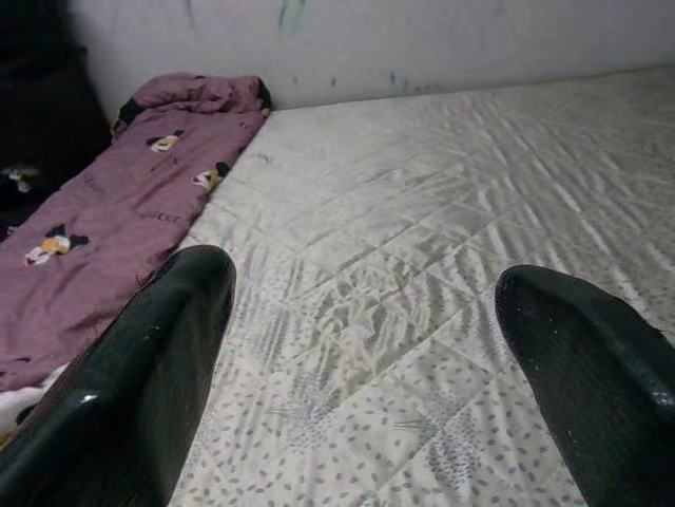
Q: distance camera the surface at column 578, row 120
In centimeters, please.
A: 100.5 cm
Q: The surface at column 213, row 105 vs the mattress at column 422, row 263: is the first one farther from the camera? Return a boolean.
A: True
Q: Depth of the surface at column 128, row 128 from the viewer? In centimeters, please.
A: 127.3 cm
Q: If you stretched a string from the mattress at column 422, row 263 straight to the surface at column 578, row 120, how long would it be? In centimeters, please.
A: 64.4 cm
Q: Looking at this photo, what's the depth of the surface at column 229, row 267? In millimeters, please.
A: 100 mm
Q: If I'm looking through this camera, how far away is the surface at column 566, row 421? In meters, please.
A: 0.077 m
